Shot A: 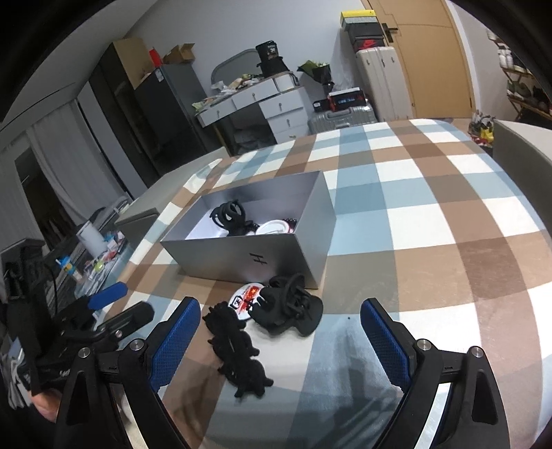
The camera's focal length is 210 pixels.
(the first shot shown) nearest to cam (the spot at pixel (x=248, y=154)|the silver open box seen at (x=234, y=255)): silver open box seen at (x=234, y=255)
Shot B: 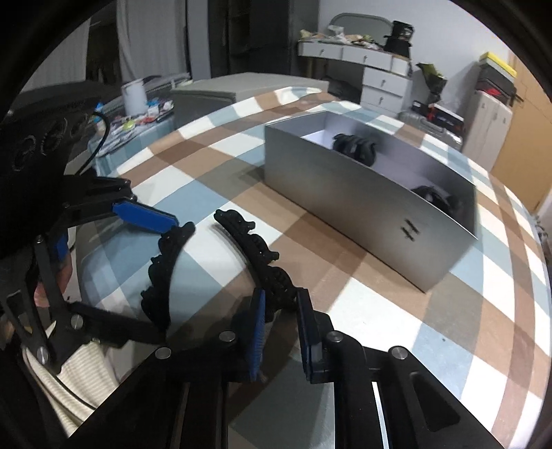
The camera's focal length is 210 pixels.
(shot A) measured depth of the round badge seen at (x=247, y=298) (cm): 19.2
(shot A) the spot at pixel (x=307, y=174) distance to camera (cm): 20.9
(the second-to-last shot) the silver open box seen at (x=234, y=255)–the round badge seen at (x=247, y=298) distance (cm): 4.3
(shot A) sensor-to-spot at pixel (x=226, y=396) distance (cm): 13.0
